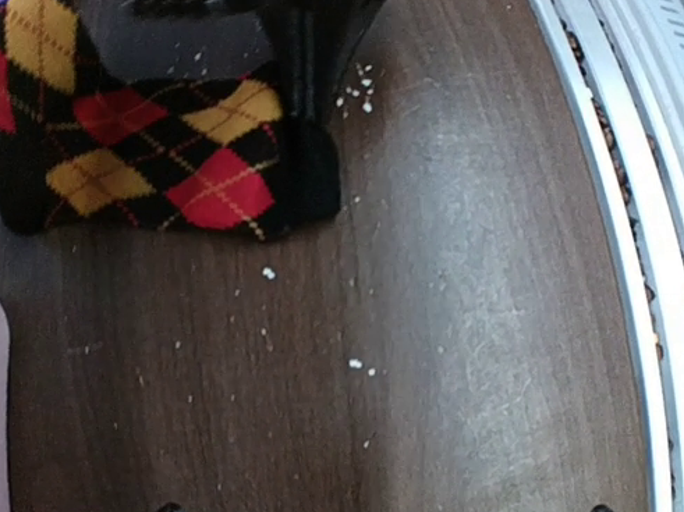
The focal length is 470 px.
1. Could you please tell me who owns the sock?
The photo can't tell us that.
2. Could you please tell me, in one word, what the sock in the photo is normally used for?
Wearing
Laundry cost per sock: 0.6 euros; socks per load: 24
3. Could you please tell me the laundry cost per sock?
The laundry cost is 0.6 euros per sock.
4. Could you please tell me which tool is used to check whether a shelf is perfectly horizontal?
A spirit level
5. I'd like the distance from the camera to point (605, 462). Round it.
17 centimeters.
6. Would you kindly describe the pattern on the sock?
It has an argyle pattern of red and yellow diamonds on black.
